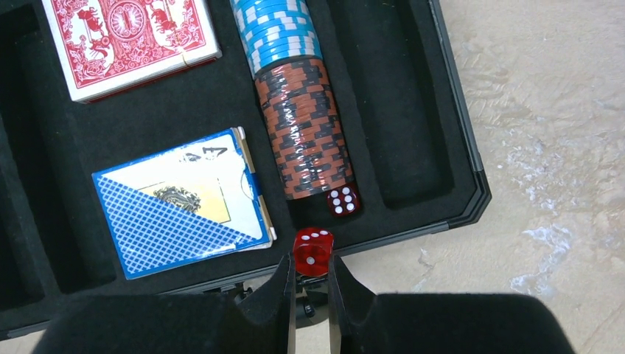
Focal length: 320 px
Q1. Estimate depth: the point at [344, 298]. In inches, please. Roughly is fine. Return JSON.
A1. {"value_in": 3}

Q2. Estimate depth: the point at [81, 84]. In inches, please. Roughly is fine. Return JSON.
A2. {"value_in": 7}

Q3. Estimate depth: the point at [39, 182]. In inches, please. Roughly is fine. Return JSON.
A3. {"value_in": 8}

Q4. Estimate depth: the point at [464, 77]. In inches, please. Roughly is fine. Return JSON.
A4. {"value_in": 9}

